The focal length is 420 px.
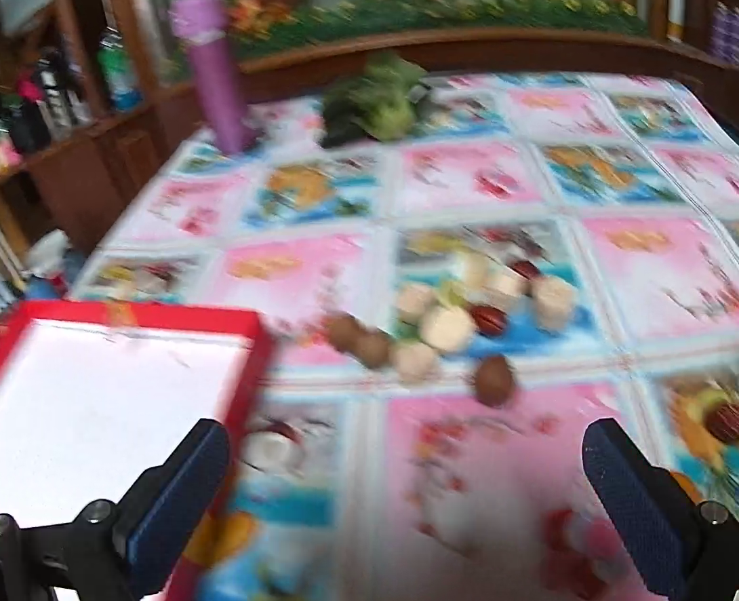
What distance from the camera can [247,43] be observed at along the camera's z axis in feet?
3.707

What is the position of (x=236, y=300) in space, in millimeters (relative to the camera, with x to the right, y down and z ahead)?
(-96, 0, 291)

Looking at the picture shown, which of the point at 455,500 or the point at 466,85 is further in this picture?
the point at 466,85

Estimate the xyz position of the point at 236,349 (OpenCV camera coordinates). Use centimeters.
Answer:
(-8.4, 3.0, 25.1)

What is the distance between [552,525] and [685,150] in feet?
1.494

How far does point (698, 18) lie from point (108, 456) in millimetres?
1884

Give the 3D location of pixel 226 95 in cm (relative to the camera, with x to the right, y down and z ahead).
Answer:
(-18.4, -25.5, 45.7)

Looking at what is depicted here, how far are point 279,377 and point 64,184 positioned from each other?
157.1 centimetres

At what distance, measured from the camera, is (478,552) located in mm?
147

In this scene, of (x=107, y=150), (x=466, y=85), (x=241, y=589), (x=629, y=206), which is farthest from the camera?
(x=107, y=150)

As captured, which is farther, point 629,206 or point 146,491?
point 629,206

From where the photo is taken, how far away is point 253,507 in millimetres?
178

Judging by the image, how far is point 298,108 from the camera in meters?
0.592

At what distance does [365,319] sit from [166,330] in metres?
0.133

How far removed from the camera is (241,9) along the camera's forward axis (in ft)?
3.409

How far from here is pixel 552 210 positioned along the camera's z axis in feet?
1.003

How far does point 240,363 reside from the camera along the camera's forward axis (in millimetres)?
202

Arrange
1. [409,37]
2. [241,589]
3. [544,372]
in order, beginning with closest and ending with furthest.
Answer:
1. [241,589]
2. [544,372]
3. [409,37]

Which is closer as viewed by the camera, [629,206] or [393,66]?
[629,206]

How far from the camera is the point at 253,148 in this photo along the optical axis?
1.660ft

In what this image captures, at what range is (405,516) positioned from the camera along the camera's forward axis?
0.542ft

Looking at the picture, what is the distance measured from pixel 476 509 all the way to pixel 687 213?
309 mm

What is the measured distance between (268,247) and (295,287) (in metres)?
0.062
